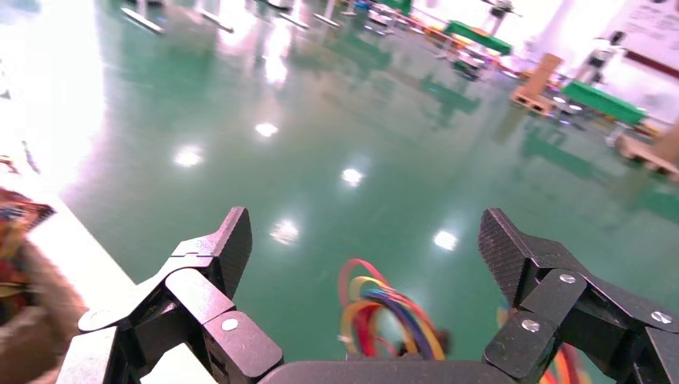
**Question:** How far does the surface at (50, 319) lie from the point of view of this shot?
**Answer:** 13.6 inches, roughly.

**Question:** In this picture, how far from the camera is the surface at (639, 56)?
**Answer:** Depth: 165.1 inches.

**Question:** Tell me the distance from the camera to the surface at (410, 313).
**Answer:** Depth: 9.4 inches.

**Question:** Camera distance of the surface at (640, 54)?
**Answer:** Roughly 164.4 inches from the viewpoint.

**Question:** What's the z-distance of the surface at (531, 63) from the camera?
**Answer:** Close to 177.6 inches.

**Question:** If I'm looking through this camera, how far away is the surface at (362, 332)?
**Answer:** About 10.2 inches.

